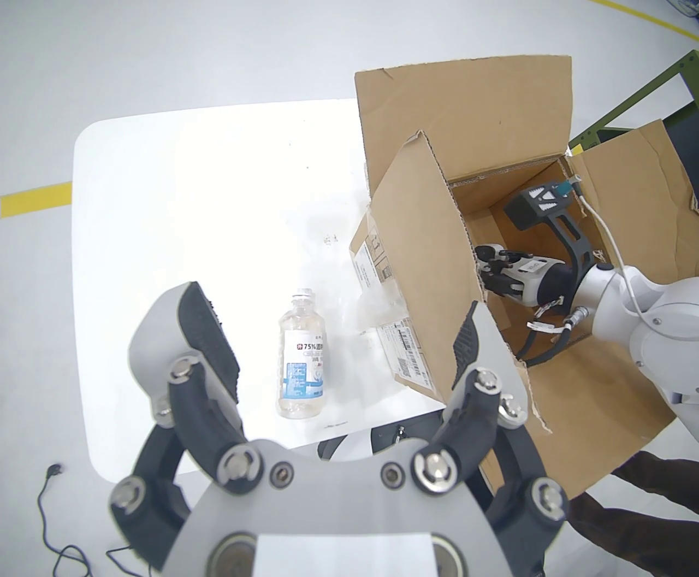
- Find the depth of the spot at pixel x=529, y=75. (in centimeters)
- 26.3 centimeters.
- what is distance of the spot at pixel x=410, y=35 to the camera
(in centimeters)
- 138.1 centimeters.
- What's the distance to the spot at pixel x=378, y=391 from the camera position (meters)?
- 0.419 meters.
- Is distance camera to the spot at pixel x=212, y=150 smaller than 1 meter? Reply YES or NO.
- YES.
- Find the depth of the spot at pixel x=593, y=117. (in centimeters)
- 148.3 centimeters.
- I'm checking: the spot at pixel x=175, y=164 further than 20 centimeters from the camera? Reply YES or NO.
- YES.
